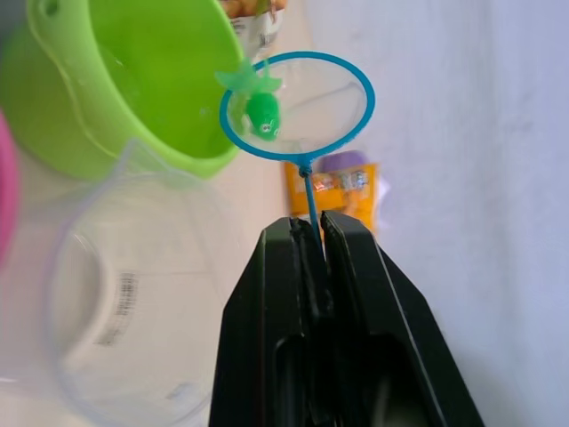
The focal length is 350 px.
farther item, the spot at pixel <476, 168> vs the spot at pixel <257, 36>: The spot at pixel <476, 168>
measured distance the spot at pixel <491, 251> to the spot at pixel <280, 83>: 57.5 centimetres
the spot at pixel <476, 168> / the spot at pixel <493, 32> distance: 20.5 centimetres
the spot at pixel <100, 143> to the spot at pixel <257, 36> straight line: 22.1 centimetres
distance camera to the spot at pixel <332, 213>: 8.6 centimetres
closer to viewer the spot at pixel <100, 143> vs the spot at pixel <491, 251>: The spot at pixel <100, 143>
